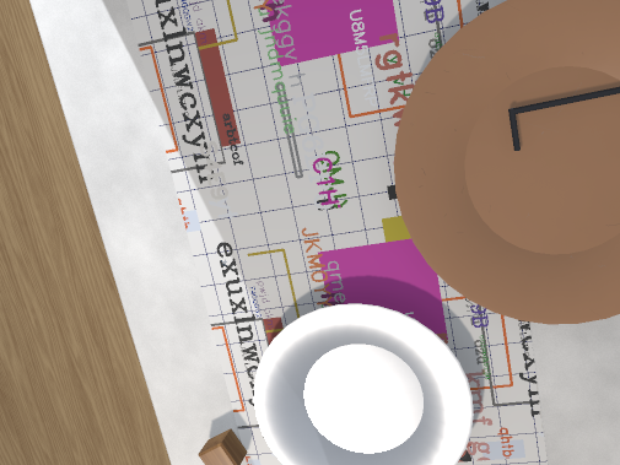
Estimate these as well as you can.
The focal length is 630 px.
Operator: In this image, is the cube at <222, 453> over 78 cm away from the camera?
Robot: No.
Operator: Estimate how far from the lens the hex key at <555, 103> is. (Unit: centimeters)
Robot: 34.7
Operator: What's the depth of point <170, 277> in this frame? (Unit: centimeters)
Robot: 43.6
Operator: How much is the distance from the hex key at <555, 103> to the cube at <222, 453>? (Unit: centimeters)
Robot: 31.3
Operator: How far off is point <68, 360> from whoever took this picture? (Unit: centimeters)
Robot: 150.6
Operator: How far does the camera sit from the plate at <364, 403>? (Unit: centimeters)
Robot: 42.1
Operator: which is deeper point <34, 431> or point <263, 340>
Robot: point <34, 431>
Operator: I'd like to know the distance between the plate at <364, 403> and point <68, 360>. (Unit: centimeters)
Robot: 125.6
